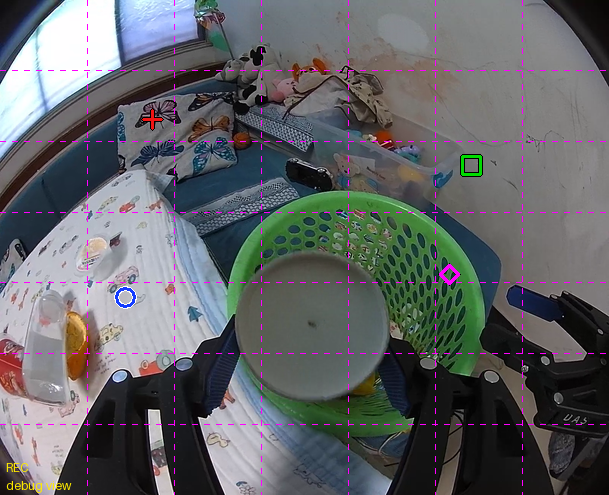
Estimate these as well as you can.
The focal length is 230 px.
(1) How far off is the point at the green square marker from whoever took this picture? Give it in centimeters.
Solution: ~56.4cm
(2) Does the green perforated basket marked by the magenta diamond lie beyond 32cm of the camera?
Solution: no
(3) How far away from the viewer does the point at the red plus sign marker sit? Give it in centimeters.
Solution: ~72.7cm
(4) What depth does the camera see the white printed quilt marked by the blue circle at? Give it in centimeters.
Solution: ~20.4cm
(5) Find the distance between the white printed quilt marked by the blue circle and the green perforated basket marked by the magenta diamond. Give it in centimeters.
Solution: ~38.2cm
